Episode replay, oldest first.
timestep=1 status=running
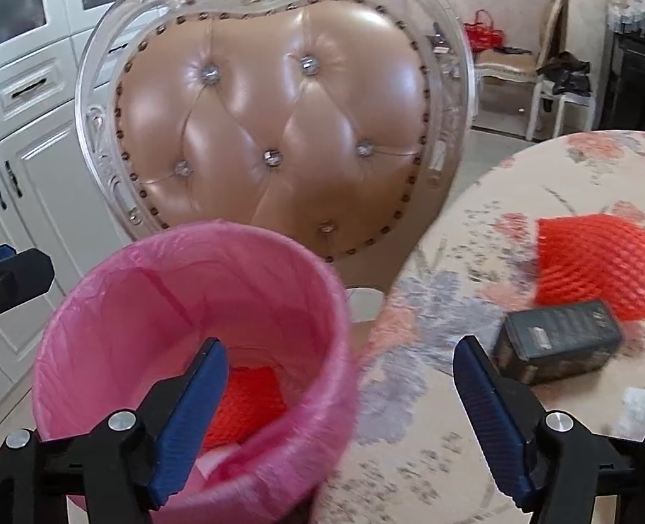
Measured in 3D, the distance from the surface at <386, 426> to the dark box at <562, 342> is 4.8 inches.
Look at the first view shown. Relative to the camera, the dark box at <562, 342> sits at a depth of 8.0 inches.
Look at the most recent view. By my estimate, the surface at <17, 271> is 4.6 inches from the camera.
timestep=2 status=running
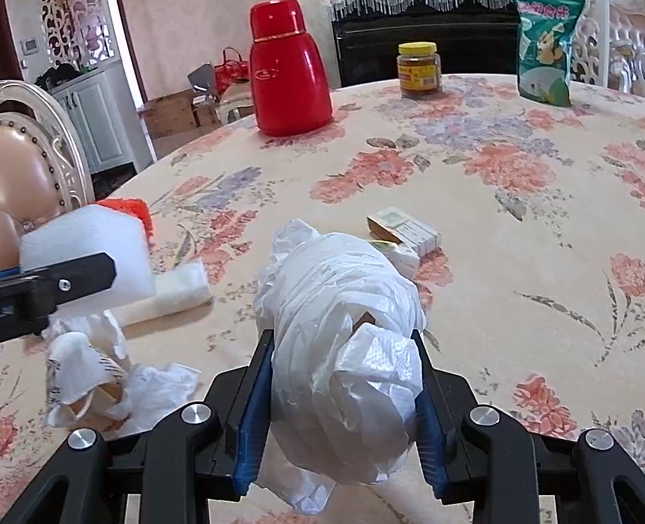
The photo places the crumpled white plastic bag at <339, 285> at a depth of 4.3 inches.
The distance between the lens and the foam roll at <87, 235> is 7.4 inches.
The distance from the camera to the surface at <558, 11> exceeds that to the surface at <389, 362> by 16.1 inches.
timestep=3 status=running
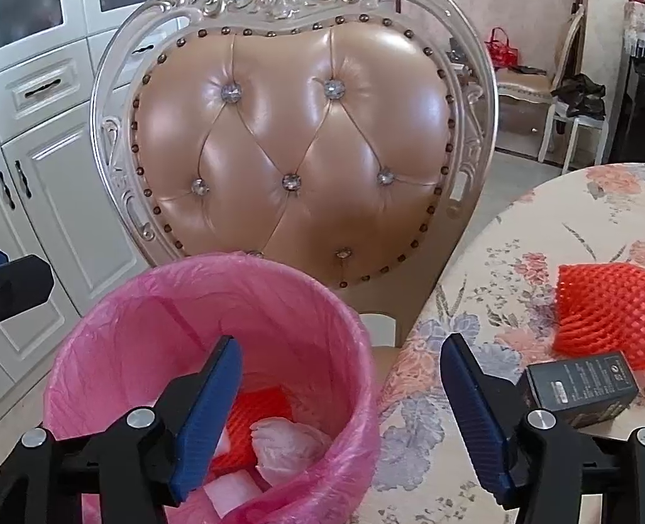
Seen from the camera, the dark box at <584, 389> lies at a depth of 7.7 inches.
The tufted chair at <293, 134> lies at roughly 17.5 inches from the camera.
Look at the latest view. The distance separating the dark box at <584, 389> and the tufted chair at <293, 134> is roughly 15.6 inches.
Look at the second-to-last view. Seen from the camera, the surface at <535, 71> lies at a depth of 23.2 inches.
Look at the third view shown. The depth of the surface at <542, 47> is 111.3 inches.
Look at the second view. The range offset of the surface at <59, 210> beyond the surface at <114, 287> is 15.5 inches.
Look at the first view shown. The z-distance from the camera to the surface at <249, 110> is 17.4 inches.
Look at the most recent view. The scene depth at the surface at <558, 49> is 80.7 inches.
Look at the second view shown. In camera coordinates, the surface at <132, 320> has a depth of 11.9 inches.
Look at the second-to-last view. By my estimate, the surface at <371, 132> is 22.8 inches from the camera.
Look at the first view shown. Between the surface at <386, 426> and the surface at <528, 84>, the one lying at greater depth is the surface at <528, 84>.
